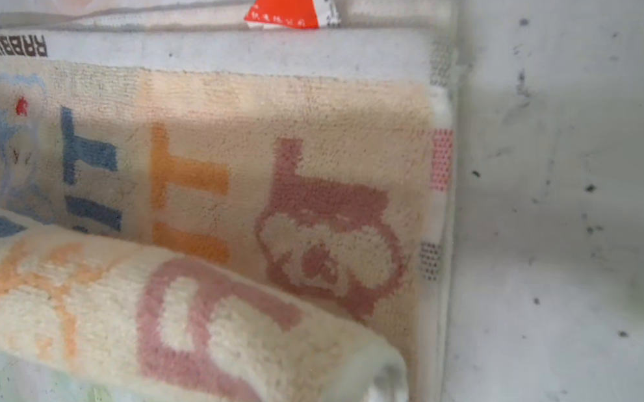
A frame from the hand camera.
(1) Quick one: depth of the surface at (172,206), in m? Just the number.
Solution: 0.170
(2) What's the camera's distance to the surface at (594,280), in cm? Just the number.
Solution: 12.0
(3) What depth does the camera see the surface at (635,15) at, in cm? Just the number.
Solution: 10.6
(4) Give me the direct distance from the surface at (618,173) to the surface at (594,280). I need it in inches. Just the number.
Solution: 1.1
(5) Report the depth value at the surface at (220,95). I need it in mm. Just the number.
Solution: 153
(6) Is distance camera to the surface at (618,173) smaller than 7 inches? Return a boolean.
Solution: True
